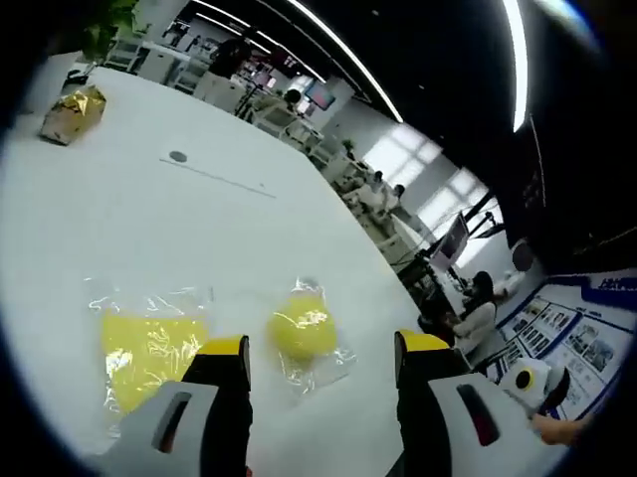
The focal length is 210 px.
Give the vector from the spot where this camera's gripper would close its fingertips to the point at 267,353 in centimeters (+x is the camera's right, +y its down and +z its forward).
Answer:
(-5.8, 7.5, 7.5)

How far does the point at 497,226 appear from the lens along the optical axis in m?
1.246

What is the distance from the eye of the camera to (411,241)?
1943mm

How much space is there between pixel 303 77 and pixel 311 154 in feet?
11.294

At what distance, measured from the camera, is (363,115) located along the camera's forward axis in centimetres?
549.8

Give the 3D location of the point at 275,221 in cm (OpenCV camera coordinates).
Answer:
(-9.4, -3.4, 40.9)

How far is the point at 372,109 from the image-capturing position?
5362 mm

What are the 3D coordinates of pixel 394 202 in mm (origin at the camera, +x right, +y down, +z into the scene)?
(1379, -697, 3855)

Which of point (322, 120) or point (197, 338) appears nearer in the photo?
point (197, 338)

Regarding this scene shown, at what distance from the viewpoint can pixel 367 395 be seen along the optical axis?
9.39 inches

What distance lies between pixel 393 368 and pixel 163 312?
1.224 feet

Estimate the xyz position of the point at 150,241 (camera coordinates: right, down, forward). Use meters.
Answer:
(-0.195, 0.004, 0.180)

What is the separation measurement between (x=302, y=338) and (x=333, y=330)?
0.054 m

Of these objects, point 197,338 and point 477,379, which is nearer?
point 477,379

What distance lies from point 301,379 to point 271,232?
254 millimetres

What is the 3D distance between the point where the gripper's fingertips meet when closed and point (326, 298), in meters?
0.231

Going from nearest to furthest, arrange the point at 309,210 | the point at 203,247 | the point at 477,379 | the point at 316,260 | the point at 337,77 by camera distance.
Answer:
the point at 477,379
the point at 203,247
the point at 316,260
the point at 309,210
the point at 337,77

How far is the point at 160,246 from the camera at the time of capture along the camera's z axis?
18.8cm

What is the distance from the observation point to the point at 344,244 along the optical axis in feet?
1.888

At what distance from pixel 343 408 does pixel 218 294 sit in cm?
20.7

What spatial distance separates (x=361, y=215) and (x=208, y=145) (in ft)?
12.986

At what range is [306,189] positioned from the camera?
0.685m

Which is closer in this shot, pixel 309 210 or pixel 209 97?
pixel 309 210

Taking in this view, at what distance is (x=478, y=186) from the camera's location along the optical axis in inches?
146.05

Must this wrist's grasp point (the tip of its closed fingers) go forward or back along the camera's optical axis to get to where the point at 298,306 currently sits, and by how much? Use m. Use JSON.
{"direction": "forward", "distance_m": 0.105}

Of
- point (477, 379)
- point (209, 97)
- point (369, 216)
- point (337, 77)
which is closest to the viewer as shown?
point (477, 379)

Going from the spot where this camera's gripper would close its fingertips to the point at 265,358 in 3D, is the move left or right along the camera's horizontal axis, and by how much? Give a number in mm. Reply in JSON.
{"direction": "left", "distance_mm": 59}
